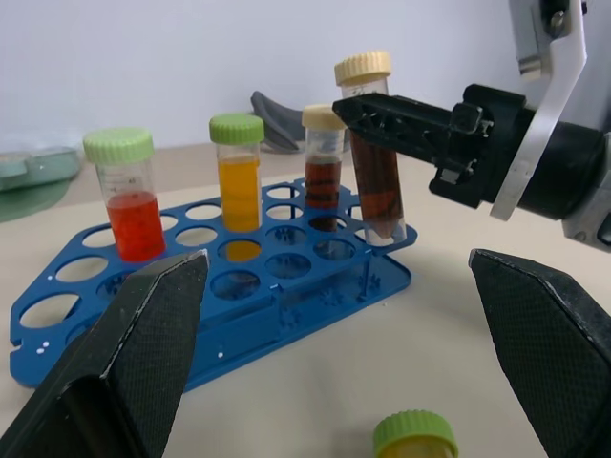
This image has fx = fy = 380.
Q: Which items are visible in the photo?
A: The photo shows capped tubes of coloured liquid, a blue rack, a black robotic gripper holding a tube, and dark gripper fingers at the edges.
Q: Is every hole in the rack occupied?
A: No, many are empty.
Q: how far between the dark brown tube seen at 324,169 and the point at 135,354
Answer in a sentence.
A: Measured point to point, the dark brown tube seen at 324,169 and the point at 135,354 are 24 cm apart.
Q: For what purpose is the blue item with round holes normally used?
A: It is normally used to hold tubes upright.
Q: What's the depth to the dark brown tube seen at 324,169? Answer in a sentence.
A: The picture puts the dark brown tube seen at 324,169 at a depth of 29 cm.
